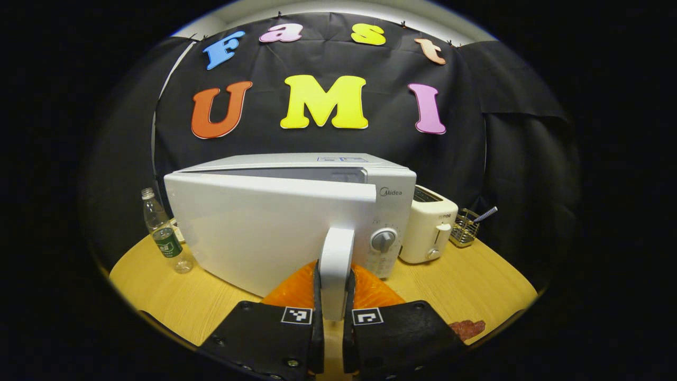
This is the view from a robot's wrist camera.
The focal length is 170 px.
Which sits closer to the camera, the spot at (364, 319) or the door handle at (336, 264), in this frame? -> spot at (364, 319)
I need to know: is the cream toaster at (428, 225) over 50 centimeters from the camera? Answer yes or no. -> no
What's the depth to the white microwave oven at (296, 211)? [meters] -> 0.142
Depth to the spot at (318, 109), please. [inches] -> 22.4
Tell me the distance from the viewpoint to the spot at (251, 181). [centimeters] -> 14.8
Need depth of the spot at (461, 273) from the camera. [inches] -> 10.5
